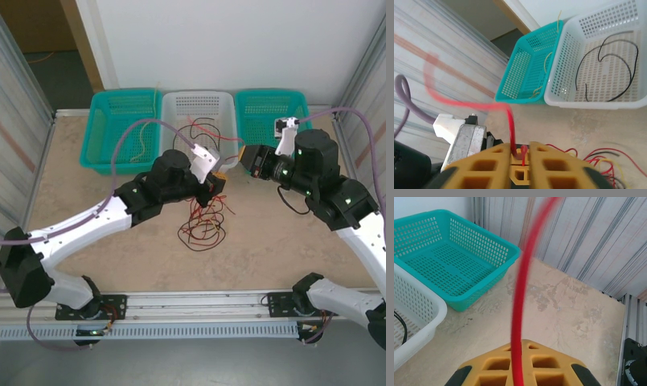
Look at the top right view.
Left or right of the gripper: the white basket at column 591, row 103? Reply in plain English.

The side of the gripper that the white basket at column 591, row 103 is on is the right.

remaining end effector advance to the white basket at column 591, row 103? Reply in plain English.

In the gripper's forward direction, the gap from the tips to the white basket at column 591, row 103 measures 247 mm.

